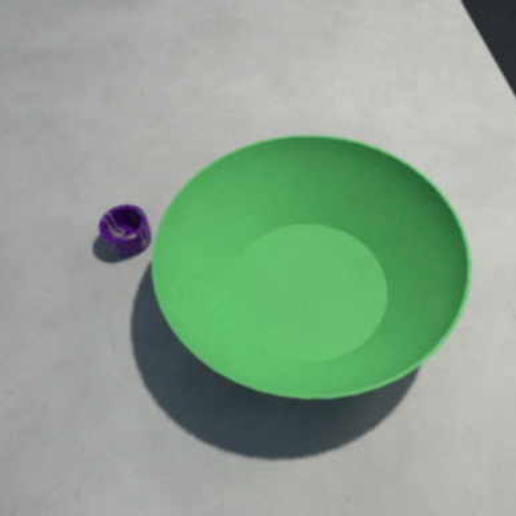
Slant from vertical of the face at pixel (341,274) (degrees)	90
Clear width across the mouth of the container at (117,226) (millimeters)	25
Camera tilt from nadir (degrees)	34
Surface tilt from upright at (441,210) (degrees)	23
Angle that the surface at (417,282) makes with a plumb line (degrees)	41
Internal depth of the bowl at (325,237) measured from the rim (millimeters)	48
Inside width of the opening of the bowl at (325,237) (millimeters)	171
